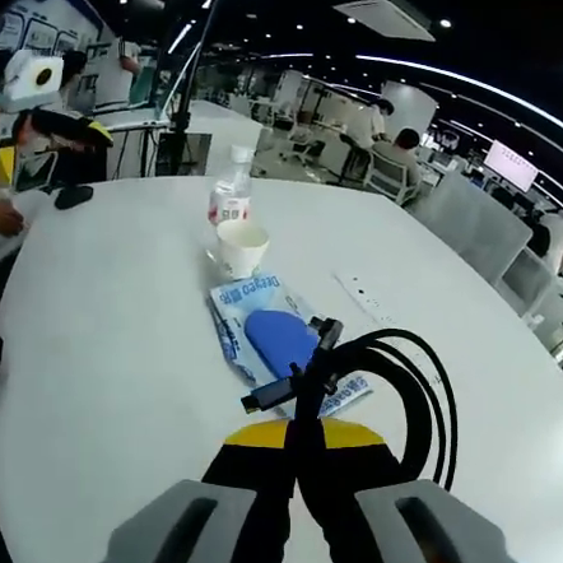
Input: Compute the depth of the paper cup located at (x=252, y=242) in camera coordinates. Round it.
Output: The paper cup located at (x=252, y=242) sits about 36 centimetres away.
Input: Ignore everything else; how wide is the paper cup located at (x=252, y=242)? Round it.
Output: About 6 centimetres.
